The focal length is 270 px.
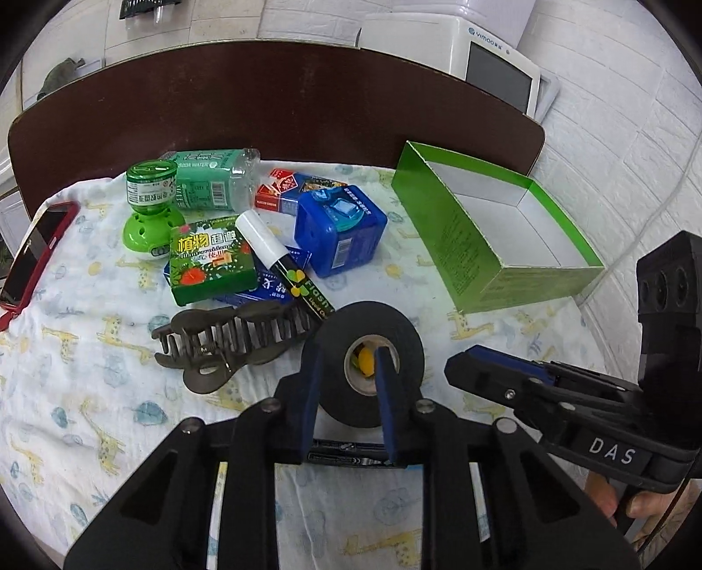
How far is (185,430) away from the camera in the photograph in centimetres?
6.3

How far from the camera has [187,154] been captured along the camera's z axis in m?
0.208

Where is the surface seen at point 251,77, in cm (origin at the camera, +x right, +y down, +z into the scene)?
(-10.3, -21.3, 19.7)

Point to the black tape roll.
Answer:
(369, 351)

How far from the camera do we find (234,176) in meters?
0.210

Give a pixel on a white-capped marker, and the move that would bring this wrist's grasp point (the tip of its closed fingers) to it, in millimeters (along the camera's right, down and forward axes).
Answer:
(285, 263), offset (-42, -49, 35)

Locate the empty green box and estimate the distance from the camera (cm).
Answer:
[461,246], 22.5 cm

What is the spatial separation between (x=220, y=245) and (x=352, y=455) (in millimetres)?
160

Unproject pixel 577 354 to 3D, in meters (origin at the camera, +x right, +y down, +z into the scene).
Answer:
(0.279, 0.083, 0.238)

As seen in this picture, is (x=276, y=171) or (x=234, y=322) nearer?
(x=234, y=322)

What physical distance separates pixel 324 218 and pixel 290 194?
9.2cm

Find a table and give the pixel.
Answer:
(110, 395)

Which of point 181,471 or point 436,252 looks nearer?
point 181,471

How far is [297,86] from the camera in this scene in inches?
8.67

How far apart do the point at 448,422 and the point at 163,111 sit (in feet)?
1.131

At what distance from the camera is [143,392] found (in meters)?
0.128

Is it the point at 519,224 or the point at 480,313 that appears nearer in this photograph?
the point at 480,313

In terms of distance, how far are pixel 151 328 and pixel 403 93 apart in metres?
0.344

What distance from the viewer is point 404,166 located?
305mm

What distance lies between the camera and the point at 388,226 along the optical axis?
287mm

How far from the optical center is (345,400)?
0.138 m
